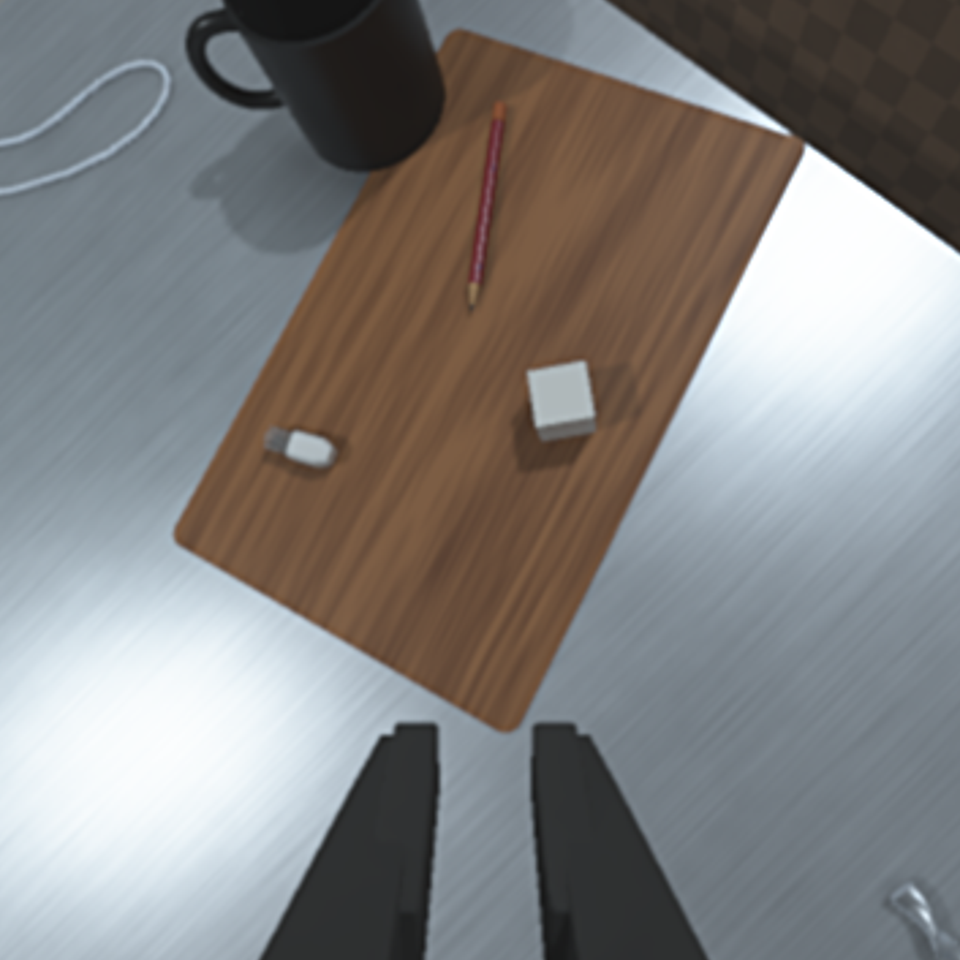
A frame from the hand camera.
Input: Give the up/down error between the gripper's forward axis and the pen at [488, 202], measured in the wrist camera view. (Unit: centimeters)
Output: Up: 8.9 cm
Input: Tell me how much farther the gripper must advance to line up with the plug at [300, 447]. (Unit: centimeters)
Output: 26.0 cm
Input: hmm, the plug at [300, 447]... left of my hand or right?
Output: Left
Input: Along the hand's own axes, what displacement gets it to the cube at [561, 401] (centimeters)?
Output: Right: 3.5 cm; up: 0.1 cm; forward: 23.4 cm
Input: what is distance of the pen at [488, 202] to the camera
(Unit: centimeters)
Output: 36.3 cm
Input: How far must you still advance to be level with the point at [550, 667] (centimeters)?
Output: 19.9 cm
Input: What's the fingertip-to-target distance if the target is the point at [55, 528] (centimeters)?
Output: 37.5 cm
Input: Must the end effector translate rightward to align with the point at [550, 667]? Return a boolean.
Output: True
